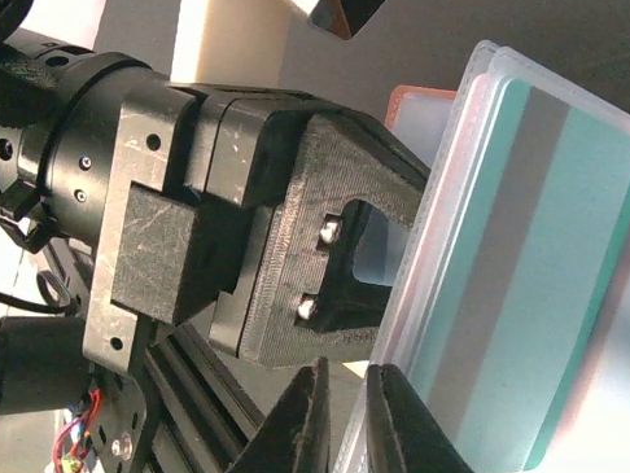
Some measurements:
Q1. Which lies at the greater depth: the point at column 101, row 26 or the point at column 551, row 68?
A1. the point at column 101, row 26

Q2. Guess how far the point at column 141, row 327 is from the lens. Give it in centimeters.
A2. 11.0 centimeters

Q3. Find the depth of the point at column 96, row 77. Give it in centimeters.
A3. 13.6 centimeters

